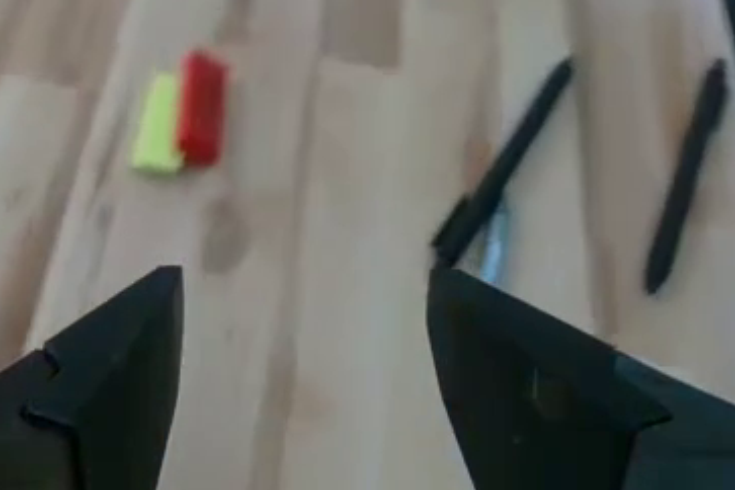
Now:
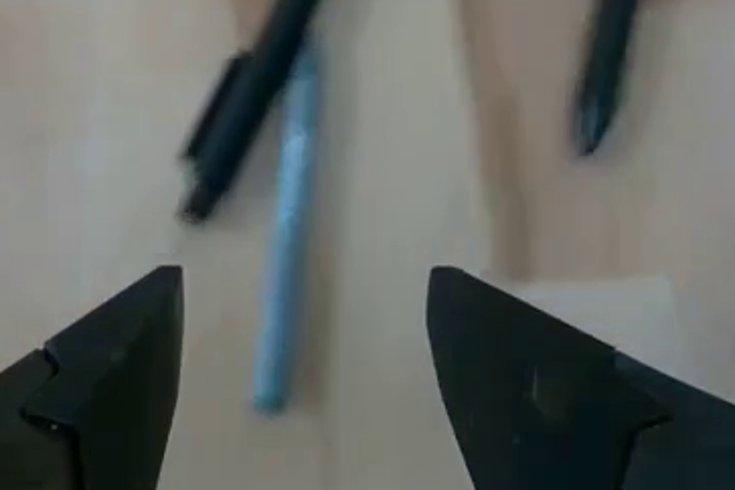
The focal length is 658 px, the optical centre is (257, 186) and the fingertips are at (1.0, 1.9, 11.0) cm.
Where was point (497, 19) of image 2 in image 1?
[605, 207]
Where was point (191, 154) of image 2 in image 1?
[435, 244]
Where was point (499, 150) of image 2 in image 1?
[602, 279]
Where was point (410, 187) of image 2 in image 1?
[552, 286]
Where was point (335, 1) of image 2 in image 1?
[518, 178]
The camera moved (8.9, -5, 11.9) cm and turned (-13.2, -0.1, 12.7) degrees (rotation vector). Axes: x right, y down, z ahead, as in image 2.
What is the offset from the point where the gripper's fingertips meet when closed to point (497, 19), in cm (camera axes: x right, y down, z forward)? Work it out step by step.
Same point in image 1: (605, 207)
Lens distortion: small
Without the rotation = (605, 207) rotated by (13.2, 0.1, -12.7) degrees = (597, -26)
Disparity in x = 597 - 497 = 100 px
Pixels from centre = 597 - 257 = 340 px
Depth = (focal length · move right - pixels from centre · move ahead) / disparity = (658 · 8.9 - 340 · 11.9) / 100 = (5856.2 - 4046) / 100 = 1810.2 / 100 = 18.1 cm
Right of the camera = (x - centre x) · depth / focal length = (497 - 257) · 18.1 / 658 = 6.6 cm
Down from the camera = (y - centre y) · depth / focal length = (19 - 186) · 18.1 / 658 = -4.6 cm
From the fingertips = (right, down, depth) - fingertips = (6.6, -4.6, 18.1) - (1.0, 1.9, 11.0) = (5.6, -6.5, 7.1) cm
Between the fingers? no
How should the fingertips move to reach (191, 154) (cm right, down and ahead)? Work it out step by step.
Same point in image 1: (435, 244)
Lens distortion: small
Without the rotation = (435, 244) rotated by (13.2, 0.1, -12.7) degrees = (430, 51)
Disparity in x = 430 - 191 = 239 px
Pixels from centre = 430 - 257 = 173 px
Depth = (focal length · move right - pixels from centre · move ahead) / disparity = (658 · 8.9 - 173 · 11.9) / 239 = (5856.2 - 2058.7) / 239 = 3797.5 / 239 = 15.9 cm
Right of the camera = (x - centre x) · depth / focal length = (191 - 257) · 15.9 / 658 = -1.6 cm
Down from the camera = (y - centre y) · depth / focal length = (154 - 186) · 15.9 / 658 = -0.8 cm
From the fingertips = (right, down, depth) - fingertips = (-1.6, -0.8, 15.9) - (1.0, 1.9, 11.0) = (-2.6, -2.7, 4.9) cm
Between the fingers? no
